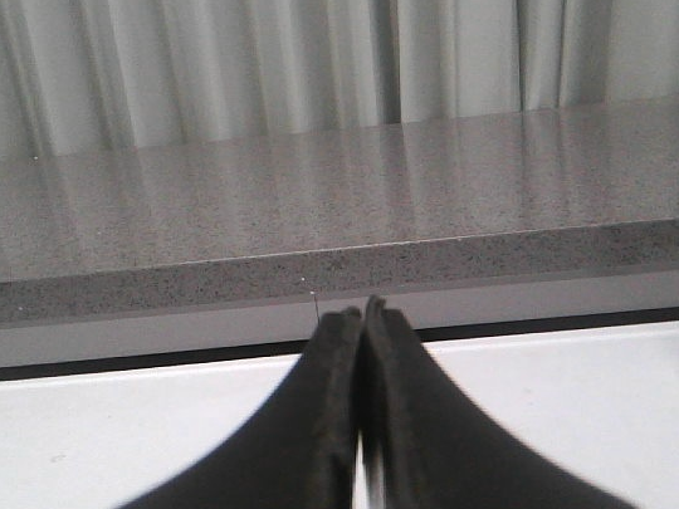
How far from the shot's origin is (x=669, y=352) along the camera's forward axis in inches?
19.22

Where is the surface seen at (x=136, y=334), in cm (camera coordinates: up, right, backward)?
(-7.0, -17.8, -55.9)

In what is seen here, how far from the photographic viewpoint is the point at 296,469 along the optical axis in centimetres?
7.0

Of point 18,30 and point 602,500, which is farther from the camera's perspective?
point 18,30

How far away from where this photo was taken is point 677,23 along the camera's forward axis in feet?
3.430

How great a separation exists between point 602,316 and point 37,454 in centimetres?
45.8

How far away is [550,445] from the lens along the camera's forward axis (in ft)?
1.339

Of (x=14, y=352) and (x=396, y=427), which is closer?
(x=396, y=427)

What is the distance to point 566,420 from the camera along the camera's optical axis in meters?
0.429

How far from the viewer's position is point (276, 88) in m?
1.121

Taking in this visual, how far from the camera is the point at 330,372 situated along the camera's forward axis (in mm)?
96

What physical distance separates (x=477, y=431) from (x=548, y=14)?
1.094m

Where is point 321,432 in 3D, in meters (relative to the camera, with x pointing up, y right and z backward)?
(-0.022, -0.002, -0.078)

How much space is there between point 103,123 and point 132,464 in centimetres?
87.7

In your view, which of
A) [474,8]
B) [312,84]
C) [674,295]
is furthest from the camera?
[312,84]

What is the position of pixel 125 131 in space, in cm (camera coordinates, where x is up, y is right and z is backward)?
(23.3, -40.3, -116.8)

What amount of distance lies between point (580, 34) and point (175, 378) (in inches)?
34.94

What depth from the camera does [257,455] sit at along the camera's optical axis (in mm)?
73

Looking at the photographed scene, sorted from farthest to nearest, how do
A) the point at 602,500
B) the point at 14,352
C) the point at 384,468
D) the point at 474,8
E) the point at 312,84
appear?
the point at 312,84 > the point at 474,8 > the point at 14,352 > the point at 384,468 > the point at 602,500

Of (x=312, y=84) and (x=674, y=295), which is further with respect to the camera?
(x=312, y=84)

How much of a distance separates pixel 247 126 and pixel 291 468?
3.676 feet

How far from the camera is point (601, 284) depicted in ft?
1.700

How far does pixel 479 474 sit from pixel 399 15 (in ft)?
3.509
